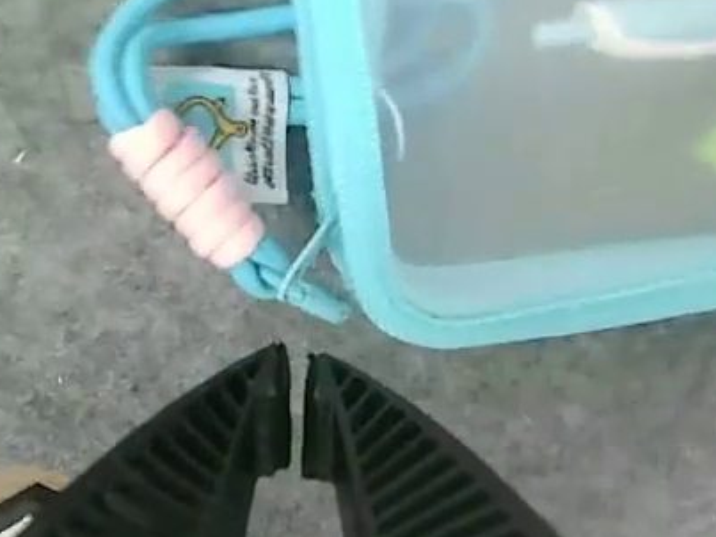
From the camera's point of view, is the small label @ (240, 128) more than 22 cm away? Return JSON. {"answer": false}
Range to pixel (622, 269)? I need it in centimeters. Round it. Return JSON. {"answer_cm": 19}
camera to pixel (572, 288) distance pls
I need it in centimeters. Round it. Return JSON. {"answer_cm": 18}
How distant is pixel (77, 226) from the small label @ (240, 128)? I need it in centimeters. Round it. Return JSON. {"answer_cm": 4}
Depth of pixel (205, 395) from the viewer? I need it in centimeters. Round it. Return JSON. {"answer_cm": 12}
